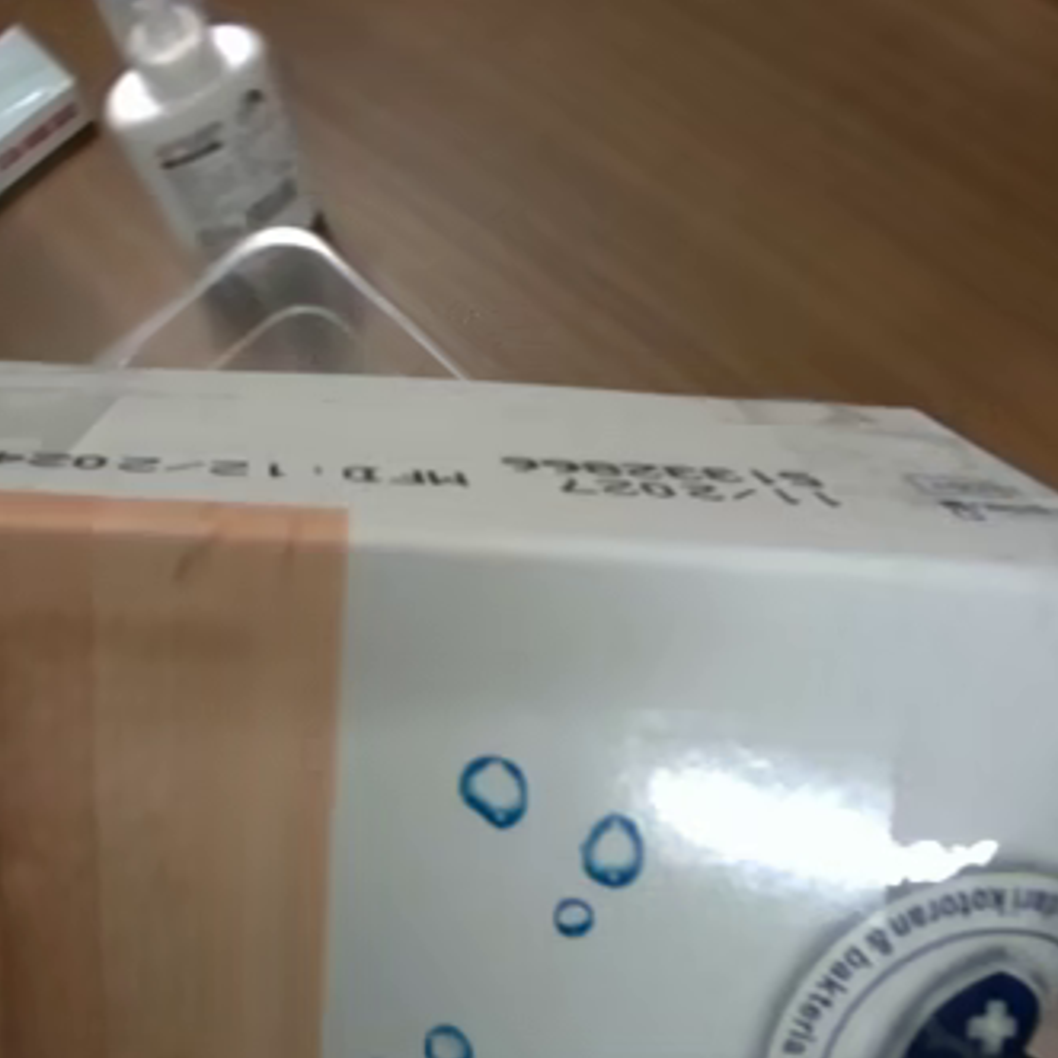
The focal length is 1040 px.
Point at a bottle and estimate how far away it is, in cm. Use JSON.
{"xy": [196, 113], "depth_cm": 36.5}
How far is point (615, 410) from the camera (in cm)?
8.1
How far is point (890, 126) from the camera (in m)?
0.429
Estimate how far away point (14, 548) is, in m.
0.049
